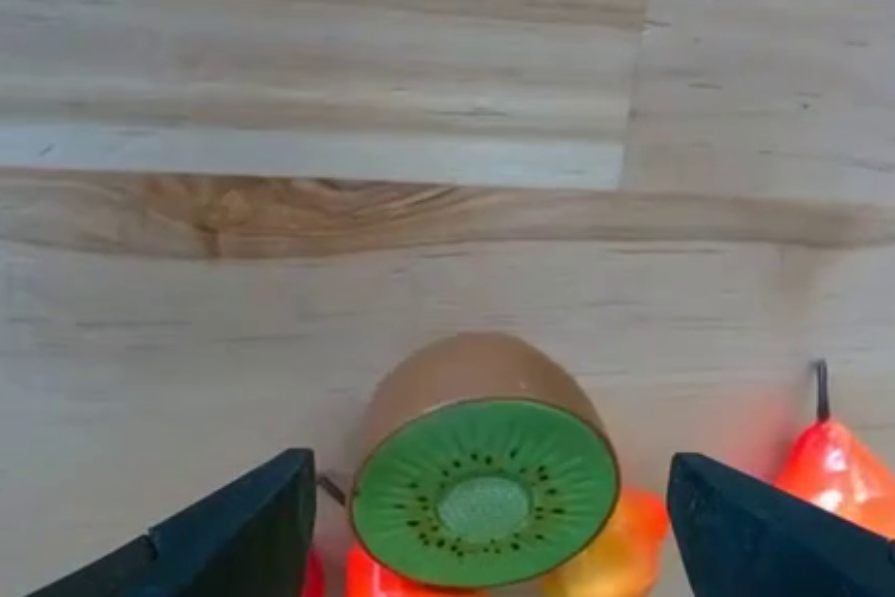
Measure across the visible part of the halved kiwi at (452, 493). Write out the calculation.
Actual size ≈ 4.5 cm
Opposite edges: (354, 493), (616, 493)
Size in pixels = 616 − 354 = 262 px
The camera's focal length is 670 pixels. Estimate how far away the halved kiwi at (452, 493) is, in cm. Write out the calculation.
Depth = focal length × actual size ÷ size in pixels = 670 × 4.5 ÷ 262 = 11.5 cm
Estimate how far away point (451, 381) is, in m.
0.109
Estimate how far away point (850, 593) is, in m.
0.064
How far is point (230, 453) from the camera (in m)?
0.137
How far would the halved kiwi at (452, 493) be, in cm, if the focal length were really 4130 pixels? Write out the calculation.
Depth = focal length × actual size ÷ size in pixels = 4130 × 4.5 ÷ 262 = 70.9 cm
